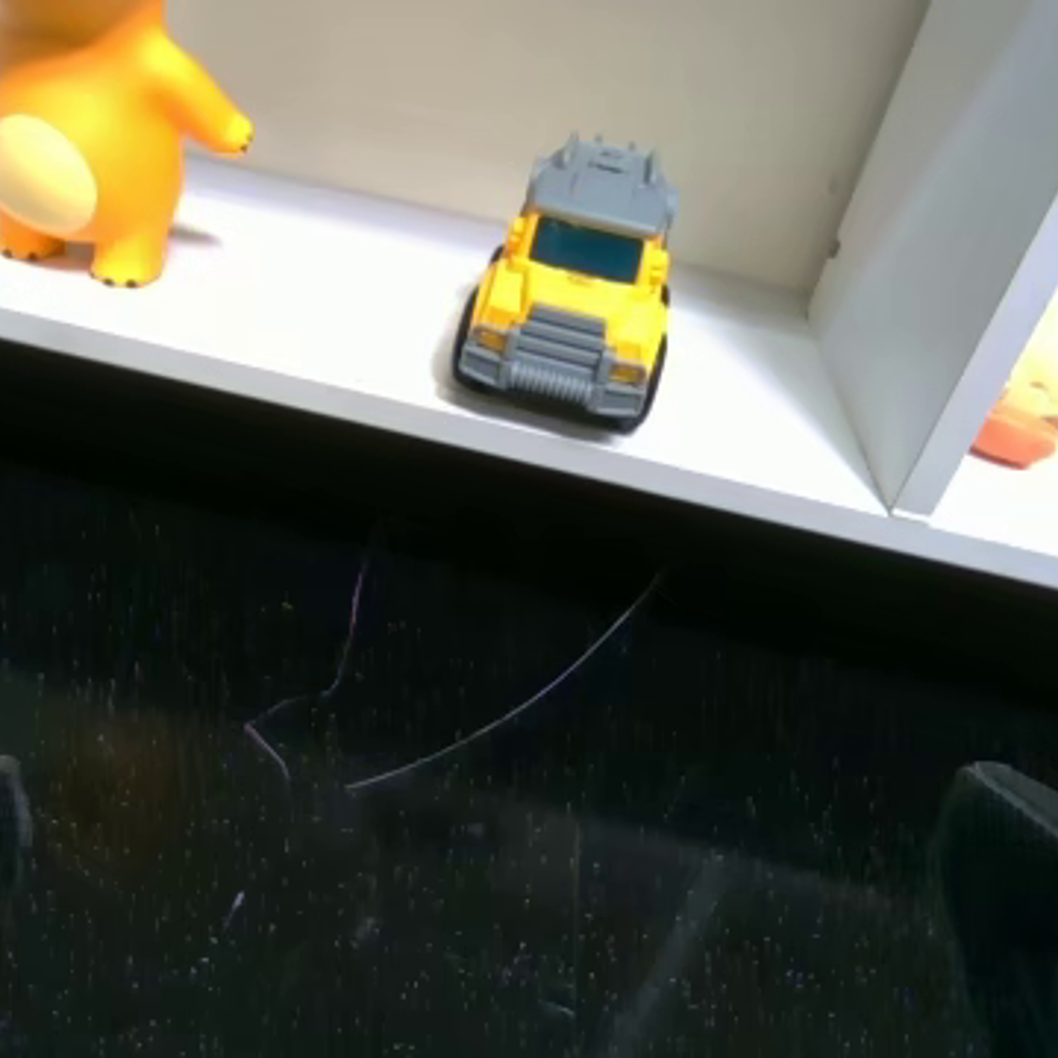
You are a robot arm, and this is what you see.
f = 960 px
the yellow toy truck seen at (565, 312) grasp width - 5.2 centimetres
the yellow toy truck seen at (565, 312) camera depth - 27.2 centimetres
